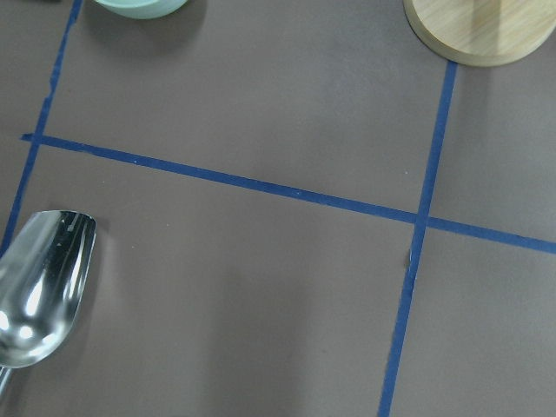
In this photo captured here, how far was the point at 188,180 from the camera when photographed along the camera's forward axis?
0.404m

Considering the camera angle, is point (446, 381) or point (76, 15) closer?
point (446, 381)

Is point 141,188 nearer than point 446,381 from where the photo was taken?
No

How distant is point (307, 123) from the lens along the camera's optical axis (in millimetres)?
399

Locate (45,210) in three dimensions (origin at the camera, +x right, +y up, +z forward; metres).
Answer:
(-0.243, -0.004, 0.418)

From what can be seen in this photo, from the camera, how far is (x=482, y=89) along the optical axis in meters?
0.386

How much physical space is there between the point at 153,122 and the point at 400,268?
11.27 inches

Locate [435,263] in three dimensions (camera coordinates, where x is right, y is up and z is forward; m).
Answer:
(0.145, -0.052, 0.372)

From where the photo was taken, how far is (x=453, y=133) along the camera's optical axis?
0.384 meters

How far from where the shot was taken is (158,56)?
422mm

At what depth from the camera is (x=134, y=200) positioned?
40.8cm

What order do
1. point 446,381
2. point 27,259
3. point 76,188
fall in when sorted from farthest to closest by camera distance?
1. point 76,188
2. point 27,259
3. point 446,381

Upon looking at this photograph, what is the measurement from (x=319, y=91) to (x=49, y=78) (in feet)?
0.950

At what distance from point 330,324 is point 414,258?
0.328 ft

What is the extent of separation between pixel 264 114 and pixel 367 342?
0.792 ft

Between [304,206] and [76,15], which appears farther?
[76,15]

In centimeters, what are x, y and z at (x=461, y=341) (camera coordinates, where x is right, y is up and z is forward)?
(16.5, -12.2, 36.2)

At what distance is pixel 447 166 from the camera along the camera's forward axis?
0.381 meters

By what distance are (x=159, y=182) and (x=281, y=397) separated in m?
0.239

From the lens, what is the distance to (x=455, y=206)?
0.376 metres

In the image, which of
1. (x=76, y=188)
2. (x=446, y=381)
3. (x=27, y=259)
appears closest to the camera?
(x=446, y=381)

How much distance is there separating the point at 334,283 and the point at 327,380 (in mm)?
89

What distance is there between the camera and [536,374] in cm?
35.4
